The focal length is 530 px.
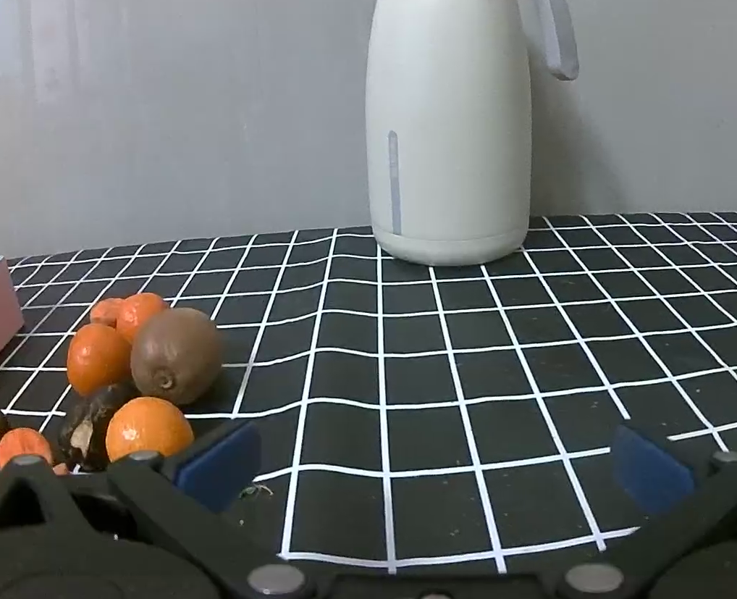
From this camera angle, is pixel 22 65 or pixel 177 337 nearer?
pixel 177 337

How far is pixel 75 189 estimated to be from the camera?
53.4 centimetres

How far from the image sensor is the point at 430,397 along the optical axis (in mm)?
271

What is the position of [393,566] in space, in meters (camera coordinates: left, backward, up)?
(-0.007, -0.180, -0.097)

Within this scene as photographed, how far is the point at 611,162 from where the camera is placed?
49.5cm

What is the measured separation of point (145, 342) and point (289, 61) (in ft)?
1.066

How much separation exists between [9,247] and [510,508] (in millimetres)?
649

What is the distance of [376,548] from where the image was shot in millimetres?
188

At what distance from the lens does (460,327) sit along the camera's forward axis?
1.076 ft

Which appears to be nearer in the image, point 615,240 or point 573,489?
point 573,489

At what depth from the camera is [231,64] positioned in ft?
1.562

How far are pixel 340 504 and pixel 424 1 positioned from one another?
1.041ft

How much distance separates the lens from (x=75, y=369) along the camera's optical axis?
0.266 m

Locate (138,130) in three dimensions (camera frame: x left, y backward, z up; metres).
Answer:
(0.243, -0.505, 0.172)

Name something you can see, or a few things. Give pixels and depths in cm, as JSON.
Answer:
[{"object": "kiwi", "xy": [174, 355], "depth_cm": 25.9}, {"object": "orange", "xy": [148, 429], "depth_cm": 20.9}]

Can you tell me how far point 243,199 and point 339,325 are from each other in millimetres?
253

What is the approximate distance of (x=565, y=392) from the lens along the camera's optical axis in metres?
0.261

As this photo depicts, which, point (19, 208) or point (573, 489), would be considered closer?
point (573, 489)
